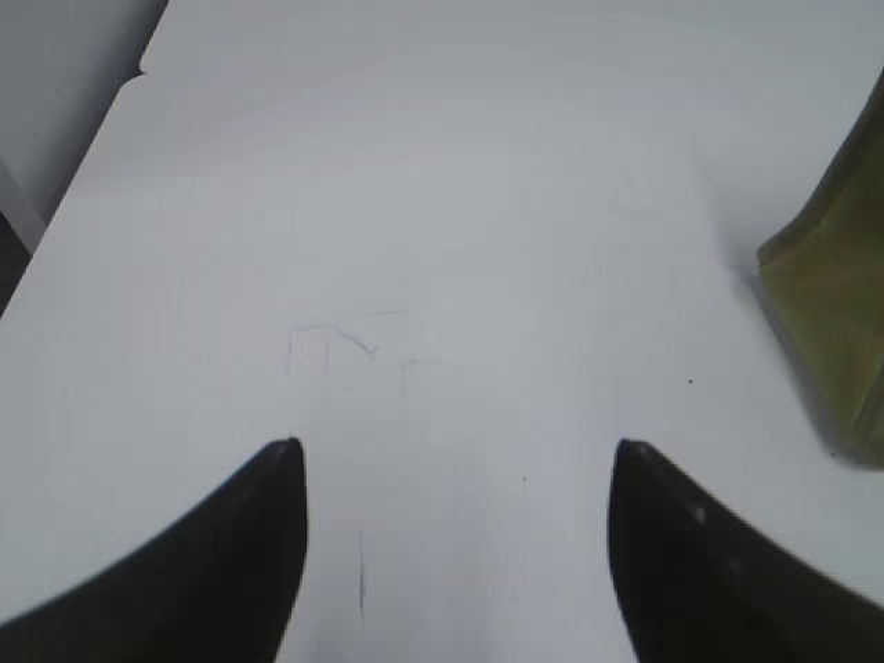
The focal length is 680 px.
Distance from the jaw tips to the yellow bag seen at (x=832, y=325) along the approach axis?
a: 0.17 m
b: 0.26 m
b
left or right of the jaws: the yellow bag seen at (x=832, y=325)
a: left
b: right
b
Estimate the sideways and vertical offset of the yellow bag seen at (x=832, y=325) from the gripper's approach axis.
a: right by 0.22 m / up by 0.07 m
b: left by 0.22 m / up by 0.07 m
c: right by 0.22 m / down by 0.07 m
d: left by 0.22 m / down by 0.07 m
c
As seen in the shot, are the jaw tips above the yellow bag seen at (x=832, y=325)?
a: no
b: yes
a
